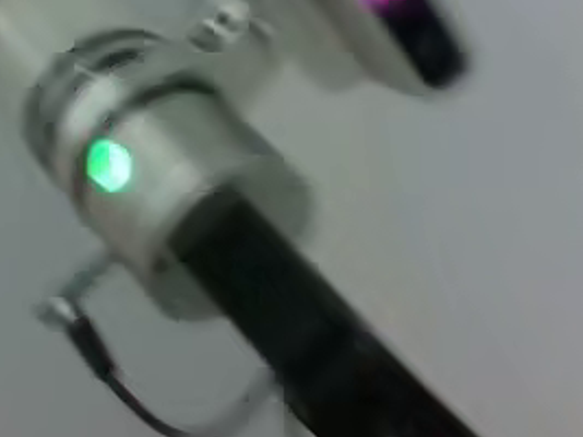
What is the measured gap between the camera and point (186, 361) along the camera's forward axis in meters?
1.62

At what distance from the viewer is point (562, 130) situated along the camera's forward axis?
824 mm

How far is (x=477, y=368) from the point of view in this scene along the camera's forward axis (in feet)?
3.38

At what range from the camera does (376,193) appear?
111.5 cm

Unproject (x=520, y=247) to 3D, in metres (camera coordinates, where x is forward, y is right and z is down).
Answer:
(0.910, 0.152, 0.019)

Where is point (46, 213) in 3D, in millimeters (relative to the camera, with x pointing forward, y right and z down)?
(1584, -296, -6)

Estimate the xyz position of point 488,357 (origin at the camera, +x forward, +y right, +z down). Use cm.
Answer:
(100.4, 14.4, 10.2)

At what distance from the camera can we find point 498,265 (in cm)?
94.7

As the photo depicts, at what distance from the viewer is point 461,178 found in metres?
0.96

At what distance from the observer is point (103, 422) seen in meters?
1.62

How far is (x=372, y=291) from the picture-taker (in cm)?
118.7

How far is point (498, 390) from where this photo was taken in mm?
1000
